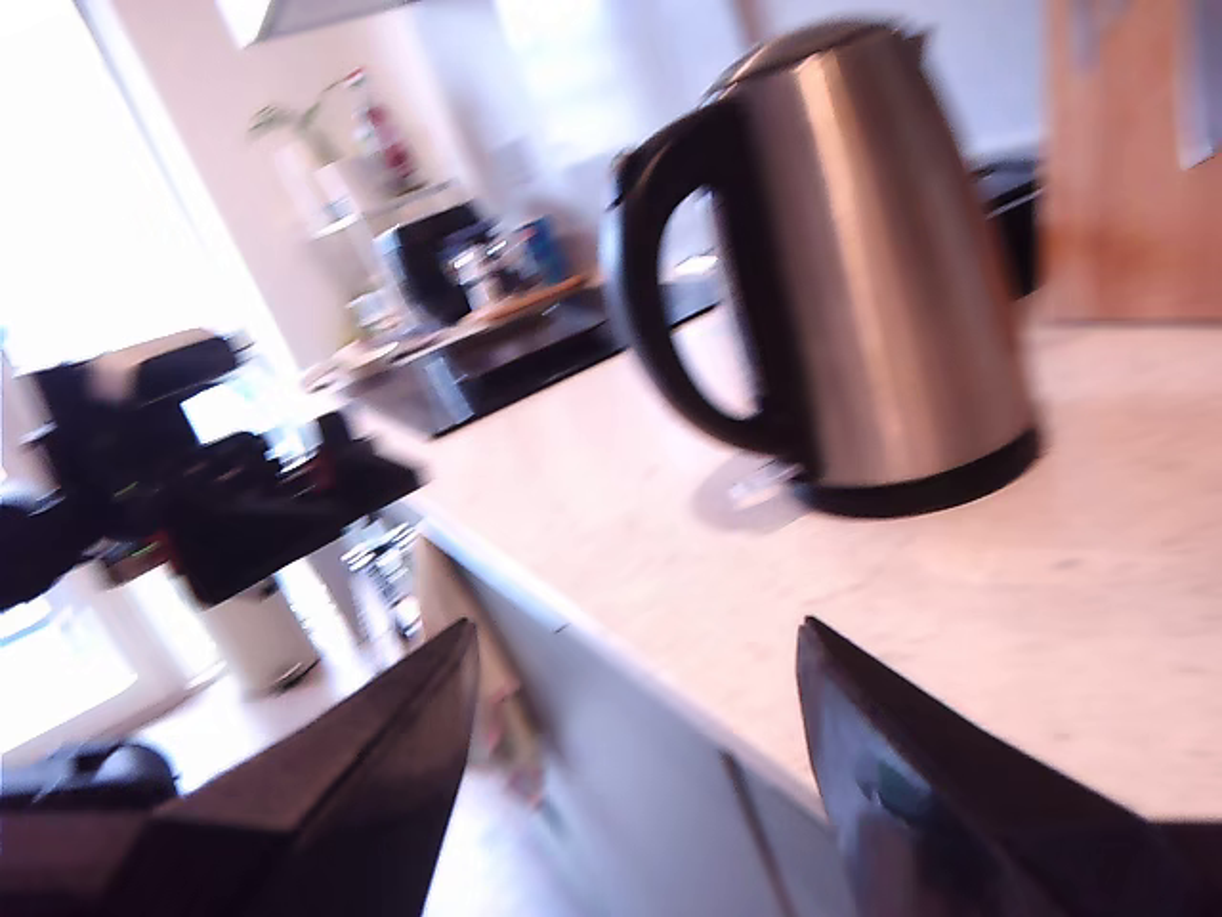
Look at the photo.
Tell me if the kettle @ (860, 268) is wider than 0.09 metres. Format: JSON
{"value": true}
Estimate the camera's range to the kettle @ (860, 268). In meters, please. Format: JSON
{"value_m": 0.44}
